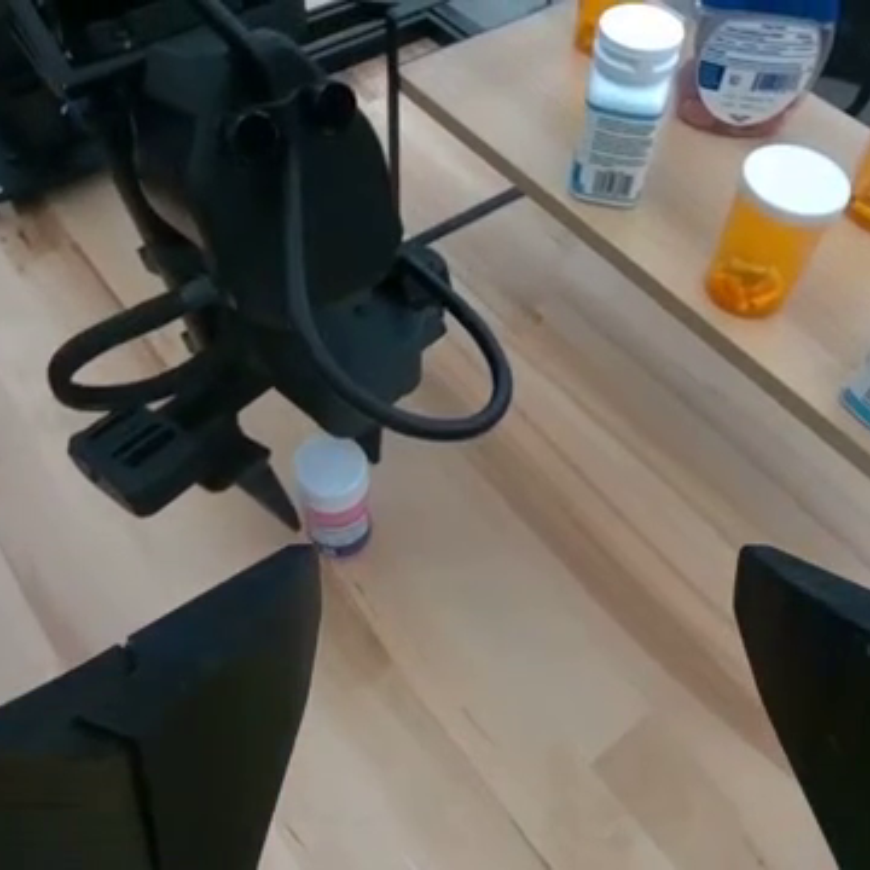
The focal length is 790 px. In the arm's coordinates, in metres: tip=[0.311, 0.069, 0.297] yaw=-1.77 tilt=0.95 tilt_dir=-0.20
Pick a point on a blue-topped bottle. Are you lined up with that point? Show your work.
Blue-topped bottle: at (762, 49)
Spot straight below the gripper: (476, 848)
Error right in the image: about 0.144 m
Error up in the image: about 0.346 m
Image right, in the arm's axes = (cos(yaw), sin(yaw)) = (cos(-1.77), sin(-1.77)) = (-0.198, -0.980)
Image up, in the arm's axes = (-sin(yaw), cos(yaw)) = (0.980, -0.198)
Move = error right * image right + error up * image up = 0.144 * (-0.198, -0.980) + 0.346 * (0.980, -0.198) = (0.311, -0.210) m
New position = tip + move = (0.311, 0.069) + (0.311, -0.210) = (0.622, -0.141) m
Length of the move = sqrt(0.311^2 + (-0.210)^2) = 0.375 m
Lined up (within 0.02 m)? 0.375 >= 0.02, so no
